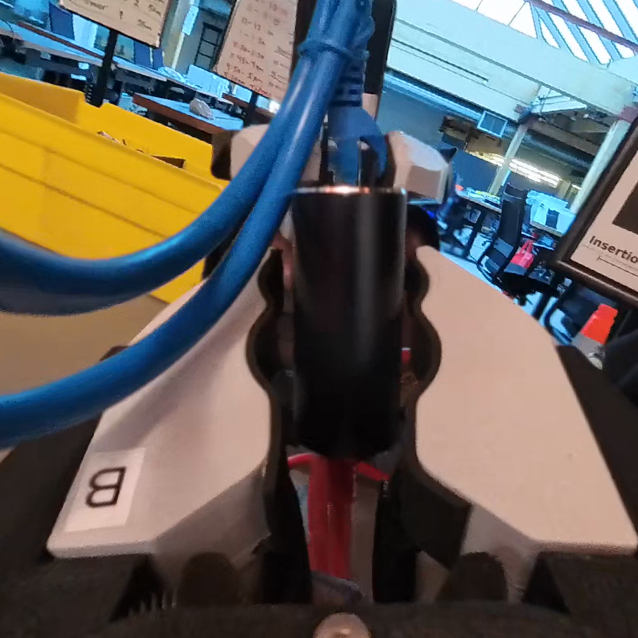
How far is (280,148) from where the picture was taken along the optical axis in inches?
3.69

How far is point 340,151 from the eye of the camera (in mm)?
98

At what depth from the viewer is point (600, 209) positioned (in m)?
0.661

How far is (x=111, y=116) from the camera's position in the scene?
57.4 cm

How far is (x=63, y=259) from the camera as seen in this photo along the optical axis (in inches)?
2.73

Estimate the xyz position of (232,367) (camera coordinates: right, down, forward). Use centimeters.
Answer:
(-1.5, 0.8, 9.0)

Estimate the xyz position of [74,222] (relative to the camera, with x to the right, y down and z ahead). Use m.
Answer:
(-0.182, -0.074, 0.395)

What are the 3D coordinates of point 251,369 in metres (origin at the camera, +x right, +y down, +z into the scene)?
(-0.011, 0.008, 0.089)

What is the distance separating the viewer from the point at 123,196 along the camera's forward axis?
1.232ft

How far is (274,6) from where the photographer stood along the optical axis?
1.349 m

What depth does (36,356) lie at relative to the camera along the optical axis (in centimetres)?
28.3

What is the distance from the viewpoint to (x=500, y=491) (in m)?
0.068
